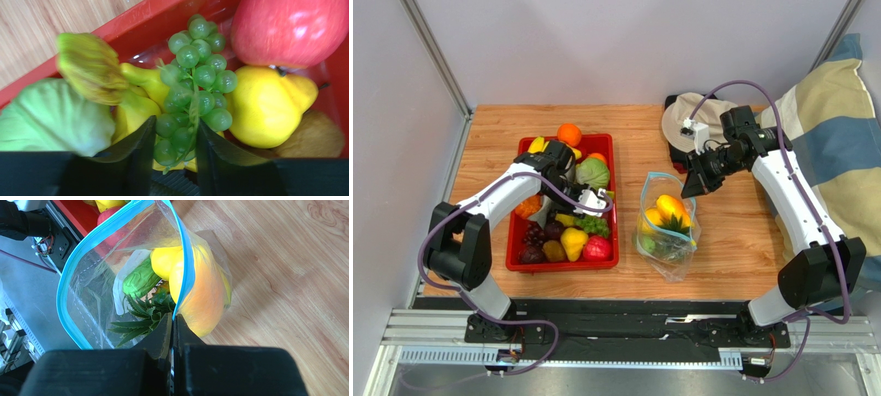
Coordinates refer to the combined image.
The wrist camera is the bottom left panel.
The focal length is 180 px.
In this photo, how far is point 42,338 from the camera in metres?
0.67

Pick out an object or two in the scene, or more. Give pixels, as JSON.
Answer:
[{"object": "blue-green zipper strip", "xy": [186, 261]}, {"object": "clear zip-top bag", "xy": [98, 281]}]

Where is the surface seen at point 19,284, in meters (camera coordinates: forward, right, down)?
(0.654, -0.576, -0.051)

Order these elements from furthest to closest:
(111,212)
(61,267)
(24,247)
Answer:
(24,247)
(61,267)
(111,212)

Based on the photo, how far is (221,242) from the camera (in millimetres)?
317

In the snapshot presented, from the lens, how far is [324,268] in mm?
261

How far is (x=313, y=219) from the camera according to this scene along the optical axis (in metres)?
0.25

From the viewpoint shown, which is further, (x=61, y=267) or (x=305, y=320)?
(x=61, y=267)

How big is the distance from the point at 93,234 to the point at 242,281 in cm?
25.3

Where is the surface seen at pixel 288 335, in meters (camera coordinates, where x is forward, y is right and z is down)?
(0.302, 0.203, 0.066)

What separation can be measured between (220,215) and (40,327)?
0.73 metres

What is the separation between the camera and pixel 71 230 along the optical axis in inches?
19.15

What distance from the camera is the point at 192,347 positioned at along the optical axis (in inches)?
1.42

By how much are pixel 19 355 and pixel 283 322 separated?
3.439ft

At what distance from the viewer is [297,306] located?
0.29 metres

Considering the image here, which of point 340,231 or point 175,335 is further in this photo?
point 340,231

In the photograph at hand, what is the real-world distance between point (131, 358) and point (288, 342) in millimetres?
350

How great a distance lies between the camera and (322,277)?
0.870 feet
